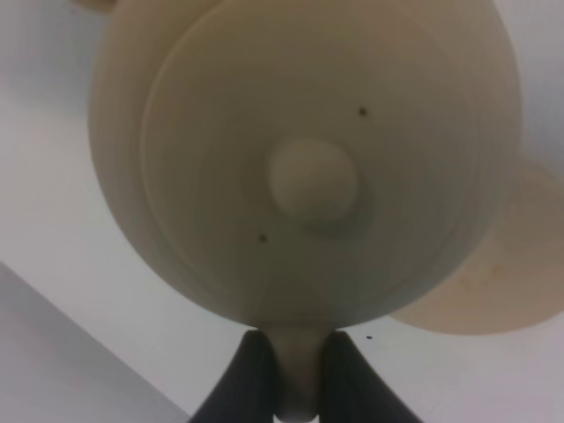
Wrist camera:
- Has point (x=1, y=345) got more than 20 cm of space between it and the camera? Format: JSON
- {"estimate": true}
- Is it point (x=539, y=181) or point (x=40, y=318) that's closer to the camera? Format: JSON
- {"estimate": "point (x=539, y=181)"}
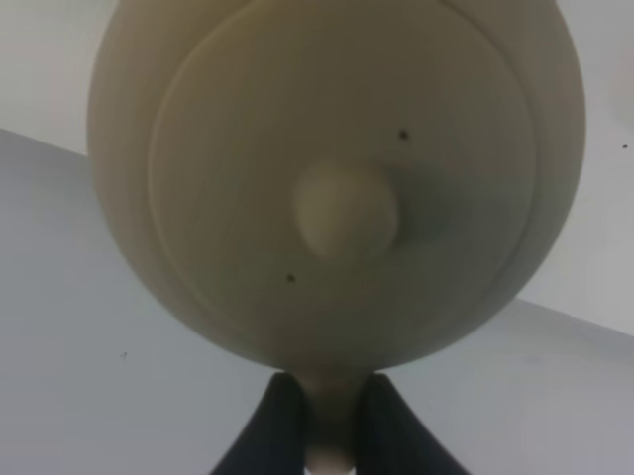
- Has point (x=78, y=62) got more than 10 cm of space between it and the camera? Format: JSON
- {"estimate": true}
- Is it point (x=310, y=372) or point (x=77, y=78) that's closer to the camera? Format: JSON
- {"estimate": "point (x=310, y=372)"}
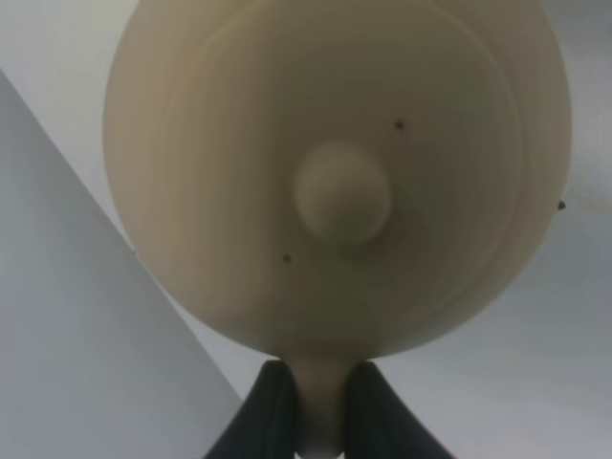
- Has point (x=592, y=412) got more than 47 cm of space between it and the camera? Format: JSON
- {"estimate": false}
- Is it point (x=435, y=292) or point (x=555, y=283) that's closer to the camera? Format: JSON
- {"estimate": "point (x=435, y=292)"}
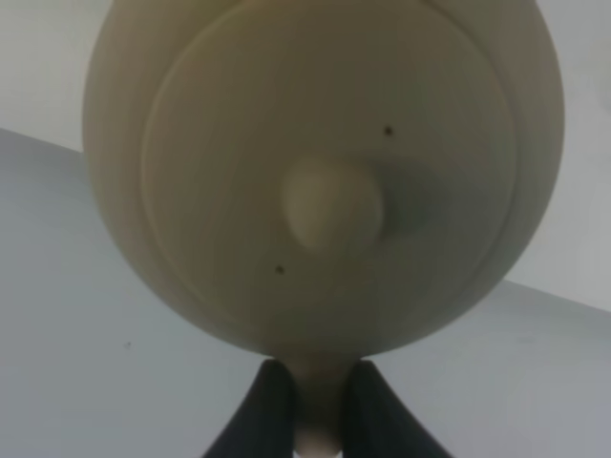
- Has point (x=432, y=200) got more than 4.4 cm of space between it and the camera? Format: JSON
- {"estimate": true}
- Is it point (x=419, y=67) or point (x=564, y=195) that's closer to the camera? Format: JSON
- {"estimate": "point (x=419, y=67)"}
